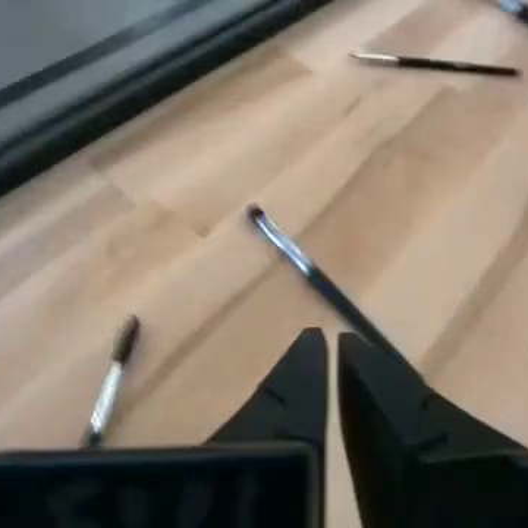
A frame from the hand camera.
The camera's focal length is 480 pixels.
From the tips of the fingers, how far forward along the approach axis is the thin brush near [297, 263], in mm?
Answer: About 147 mm.
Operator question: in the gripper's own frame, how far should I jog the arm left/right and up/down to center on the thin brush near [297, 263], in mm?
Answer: 9 mm to the left, then 30 mm down.
